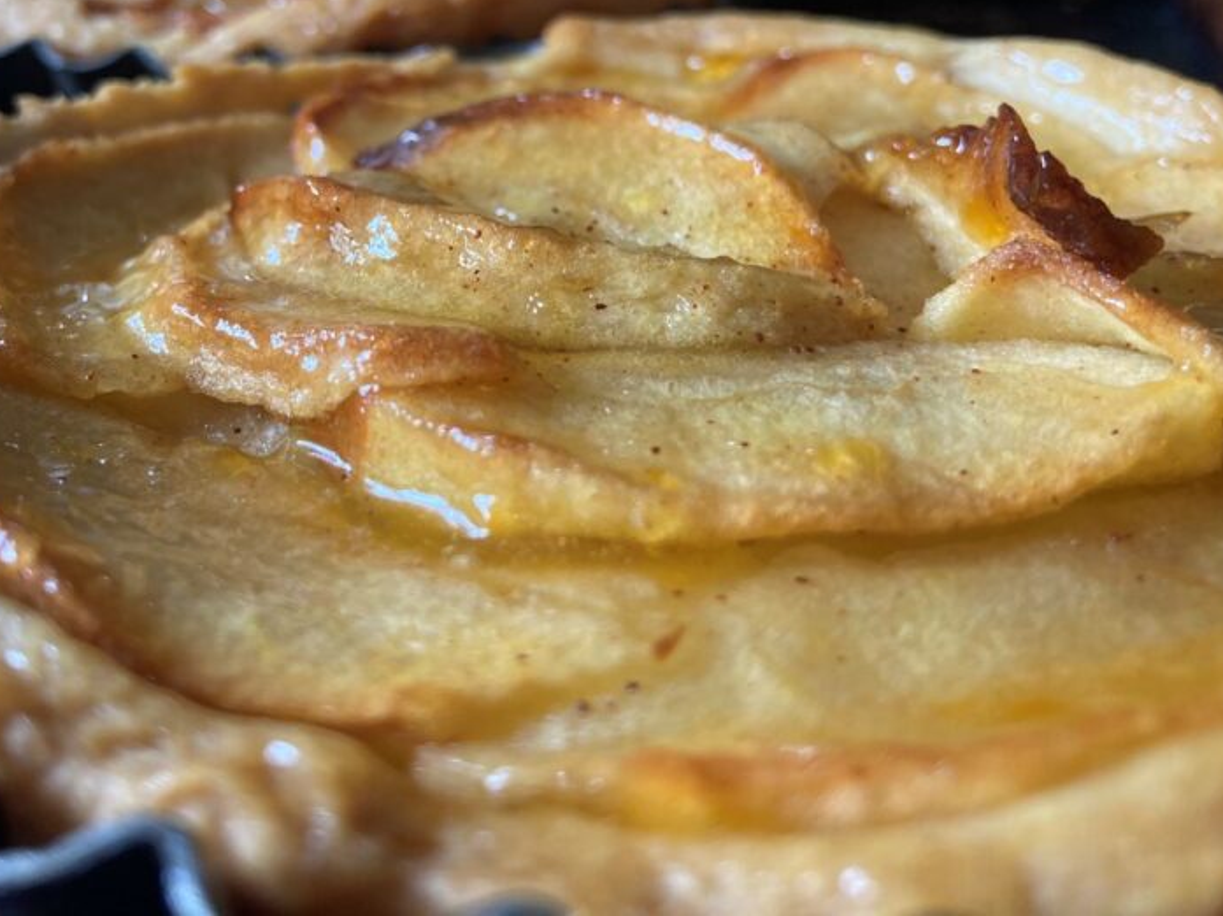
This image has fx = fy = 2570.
Please, the length of the browned apple slice near [783, 443]? (Unit: inches) Return JSON.
Answer:
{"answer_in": 2.2}
Report the depth value at the browned apple slice near [783, 443]. (Unit: inches) Return JSON.
Answer:
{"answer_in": 6.4}
